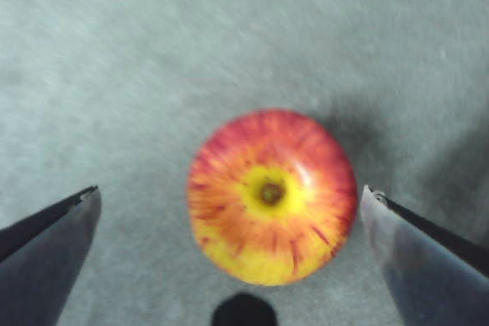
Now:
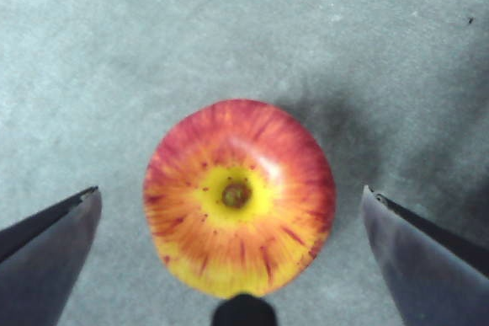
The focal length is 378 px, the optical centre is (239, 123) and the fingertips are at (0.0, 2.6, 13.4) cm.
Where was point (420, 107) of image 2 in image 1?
[436, 139]
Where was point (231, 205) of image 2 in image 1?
[266, 201]
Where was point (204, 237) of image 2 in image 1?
[241, 226]
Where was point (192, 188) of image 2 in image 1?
[235, 181]
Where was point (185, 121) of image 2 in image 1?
[235, 123]
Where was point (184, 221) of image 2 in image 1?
[226, 210]
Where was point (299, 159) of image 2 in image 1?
[332, 169]
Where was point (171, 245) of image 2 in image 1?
[211, 228]
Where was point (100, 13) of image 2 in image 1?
[152, 13]
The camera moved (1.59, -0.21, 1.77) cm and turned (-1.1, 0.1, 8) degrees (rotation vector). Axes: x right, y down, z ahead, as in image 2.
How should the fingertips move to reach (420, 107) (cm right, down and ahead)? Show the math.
In image 1: (436, 139)
Lens distortion: small
With the camera's turn undone = (436, 139) rotated by (1.1, -0.1, -8) degrees = (435, 104)
Shift in x = 435 - 420 = 15 px
Pixels from centre = 435 - 239 = 196 px
Depth = (focal length * move right - pixels from centre * move ahead) / shift = (378 * 1.59 - 196 * 1.77) / 15 = (601.02 - 346.92) / 15 = 254.1 / 15 = 16.9 cm
Right of the camera = (x - centre x) * depth / focal length = (420 - 239) * 16.9 / 378 = 8.1 cm
Down from the camera = (y - centre y) * depth / focal length = (107 - 123) * 16.9 / 378 = -0.7 cm
Offset = (right, down, depth) - fingertips = (8.1, -0.7, 16.9) - (0.0, 2.6, 13.4) = (8.1, -3.3, 3.5) cm
Between the fingers? no
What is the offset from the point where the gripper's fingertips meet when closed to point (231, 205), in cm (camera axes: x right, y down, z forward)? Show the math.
In image 1: (266, 201)
Lens distortion: small
With the camera's turn undone = (266, 201) rotated by (1.1, -0.1, -8) degrees = (275, 189)
Shift in x = 275 - 231 = 44 px
Pixels from centre = 275 - 239 = 36 px
Depth = (focal length * move right - pixels from centre * move ahead) / shift = (378 * 1.59 - 36 * 1.77) / 44 = (601.02 - 63.72) / 44 = 537.3 / 44 = 12.2 cm
Right of the camera = (x - centre x) * depth / focal length = (231 - 239) * 12.2 / 378 = -0.3 cm
Down from the camera = (y - centre y) * depth / focal length = (205 - 123) * 12.2 / 378 = 2.6 cm
Offset = (right, down, depth) - fingertips = (-0.3, 2.6, 12.2) - (0.0, 2.6, 13.4) = (-0.3, 0.0, -1.2) cm
Between the fingers? yes
